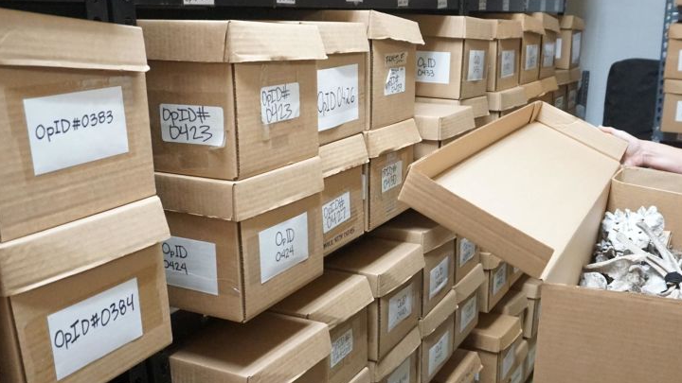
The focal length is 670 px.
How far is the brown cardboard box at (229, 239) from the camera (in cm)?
100.1
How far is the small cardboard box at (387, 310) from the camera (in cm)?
151.4
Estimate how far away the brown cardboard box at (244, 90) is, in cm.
95.0
